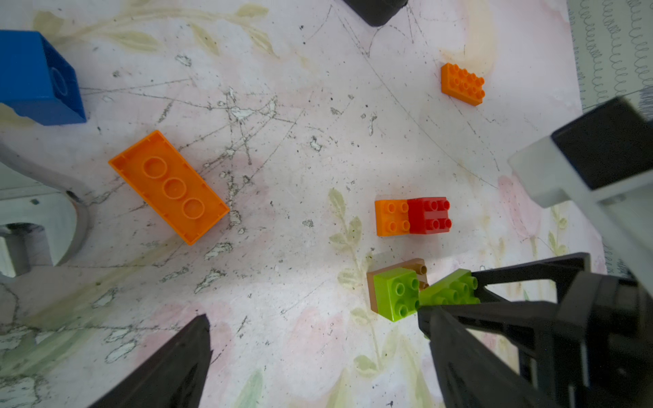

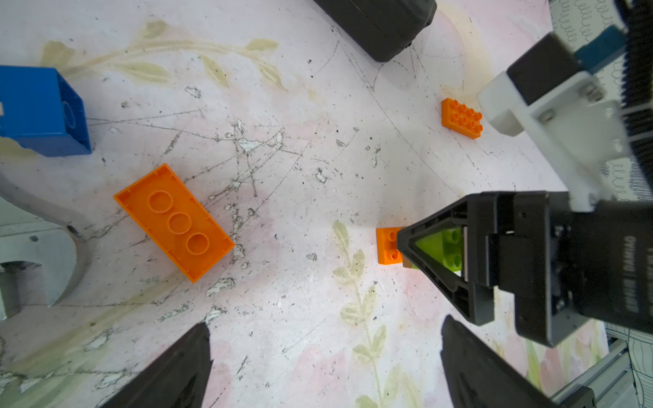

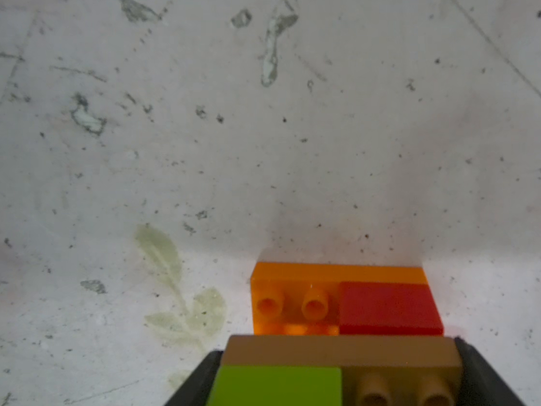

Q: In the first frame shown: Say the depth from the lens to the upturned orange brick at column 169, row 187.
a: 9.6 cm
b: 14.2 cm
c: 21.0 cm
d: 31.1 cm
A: b: 14.2 cm
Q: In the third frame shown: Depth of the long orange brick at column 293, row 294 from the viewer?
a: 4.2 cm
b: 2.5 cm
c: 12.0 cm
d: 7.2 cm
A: c: 12.0 cm
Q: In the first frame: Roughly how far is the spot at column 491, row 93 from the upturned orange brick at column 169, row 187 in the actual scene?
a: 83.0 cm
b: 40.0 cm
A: b: 40.0 cm
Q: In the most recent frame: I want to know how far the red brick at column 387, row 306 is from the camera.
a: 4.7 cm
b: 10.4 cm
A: b: 10.4 cm
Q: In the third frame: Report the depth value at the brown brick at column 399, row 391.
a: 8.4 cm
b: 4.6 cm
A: a: 8.4 cm
